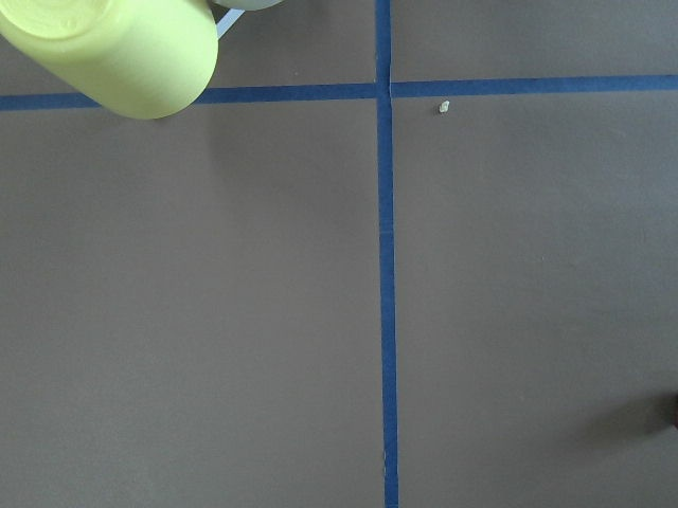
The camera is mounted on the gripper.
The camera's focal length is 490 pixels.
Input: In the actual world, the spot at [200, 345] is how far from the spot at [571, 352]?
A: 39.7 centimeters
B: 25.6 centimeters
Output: B
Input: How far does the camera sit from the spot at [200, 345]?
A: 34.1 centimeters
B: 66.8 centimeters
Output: A
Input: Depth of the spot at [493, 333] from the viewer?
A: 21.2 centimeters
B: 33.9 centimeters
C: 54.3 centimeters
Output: B
